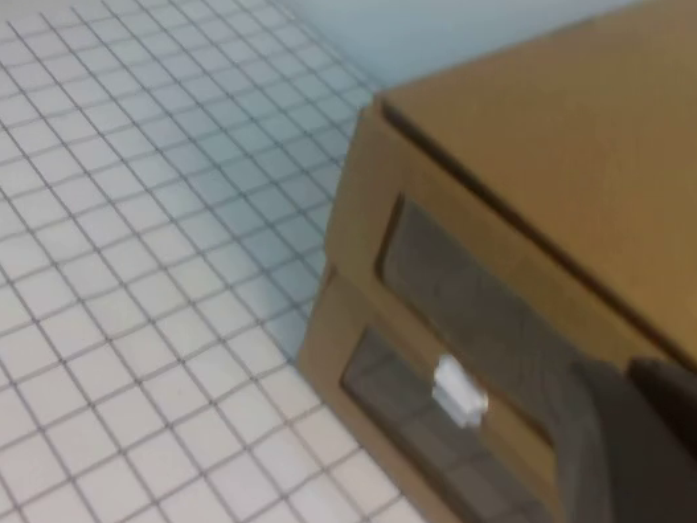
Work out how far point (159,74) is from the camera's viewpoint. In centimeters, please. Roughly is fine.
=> 84
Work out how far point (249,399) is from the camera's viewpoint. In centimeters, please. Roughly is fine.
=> 59
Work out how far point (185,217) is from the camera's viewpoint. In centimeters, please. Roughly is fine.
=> 71
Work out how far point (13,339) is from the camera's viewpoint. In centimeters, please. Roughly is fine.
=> 59
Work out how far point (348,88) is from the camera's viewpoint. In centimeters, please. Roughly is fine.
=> 88
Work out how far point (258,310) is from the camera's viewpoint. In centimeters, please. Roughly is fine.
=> 65
